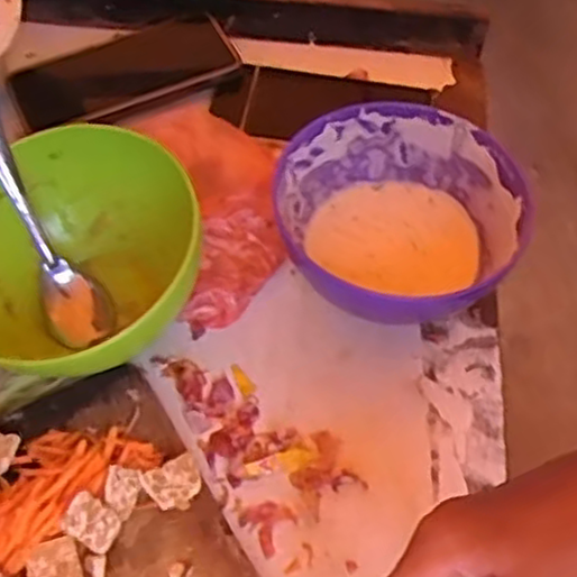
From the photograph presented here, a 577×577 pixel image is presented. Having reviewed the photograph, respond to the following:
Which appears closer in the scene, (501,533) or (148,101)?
(501,533)

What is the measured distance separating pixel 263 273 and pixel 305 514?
159 millimetres

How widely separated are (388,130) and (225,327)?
166 mm

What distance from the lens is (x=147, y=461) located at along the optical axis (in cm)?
43.2

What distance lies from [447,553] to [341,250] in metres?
0.232

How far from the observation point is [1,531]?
0.406 meters

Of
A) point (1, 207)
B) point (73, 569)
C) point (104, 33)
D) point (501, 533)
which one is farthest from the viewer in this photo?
point (104, 33)

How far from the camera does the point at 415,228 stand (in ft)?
1.703

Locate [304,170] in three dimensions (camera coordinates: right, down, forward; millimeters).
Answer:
(10, -75, 513)

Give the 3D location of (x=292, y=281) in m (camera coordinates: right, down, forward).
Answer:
(0.003, -0.005, 0.523)

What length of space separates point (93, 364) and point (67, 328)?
7.1 cm

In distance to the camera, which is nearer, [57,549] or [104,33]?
[57,549]

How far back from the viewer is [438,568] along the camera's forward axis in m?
0.316

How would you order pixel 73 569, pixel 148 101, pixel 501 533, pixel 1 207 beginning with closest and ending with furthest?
pixel 501 533 → pixel 73 569 → pixel 1 207 → pixel 148 101

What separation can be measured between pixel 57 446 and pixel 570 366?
1.070 m

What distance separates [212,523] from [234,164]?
25.5cm

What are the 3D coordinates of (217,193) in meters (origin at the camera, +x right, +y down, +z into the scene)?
(-0.048, -0.064, 0.549)

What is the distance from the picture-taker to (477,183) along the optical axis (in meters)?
0.518

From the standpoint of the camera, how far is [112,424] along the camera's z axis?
455mm

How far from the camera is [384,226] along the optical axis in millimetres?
522

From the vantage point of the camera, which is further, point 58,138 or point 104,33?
point 104,33

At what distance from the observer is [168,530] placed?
1.368 ft

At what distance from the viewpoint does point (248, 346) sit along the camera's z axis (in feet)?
1.626
